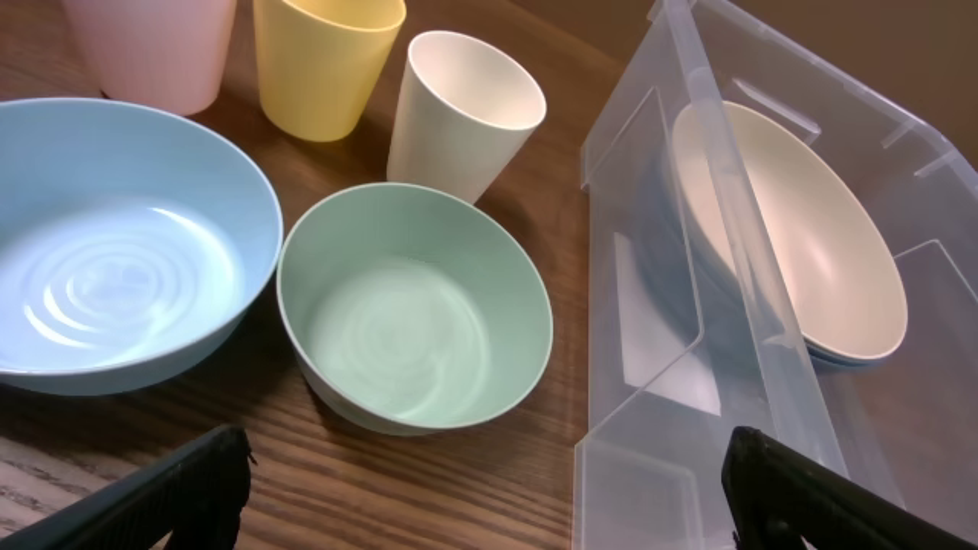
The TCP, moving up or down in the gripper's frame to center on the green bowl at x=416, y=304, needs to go 52 millimetres down.
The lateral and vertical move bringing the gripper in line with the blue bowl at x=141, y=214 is 155 millimetres to the left and 1 millimetre up.
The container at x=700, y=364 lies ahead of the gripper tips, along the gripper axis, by 70 millimetres.
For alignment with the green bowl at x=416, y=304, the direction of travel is left.
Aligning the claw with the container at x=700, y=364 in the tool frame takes 73 millimetres to the right and 31 millimetres down.
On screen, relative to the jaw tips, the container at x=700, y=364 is higher.
